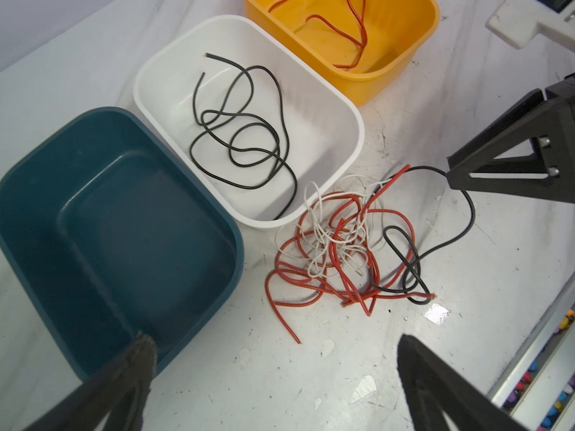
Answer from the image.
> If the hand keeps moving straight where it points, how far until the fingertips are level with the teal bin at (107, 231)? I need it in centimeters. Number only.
18.6
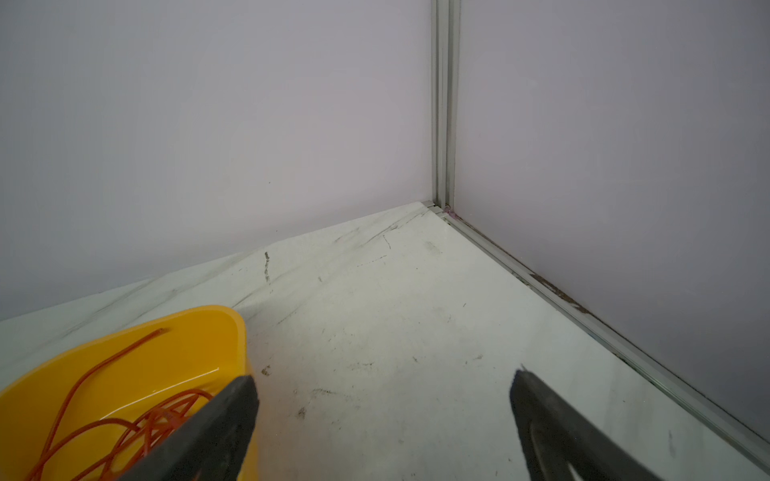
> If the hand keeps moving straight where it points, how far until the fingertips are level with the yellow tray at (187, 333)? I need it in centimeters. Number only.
10.7
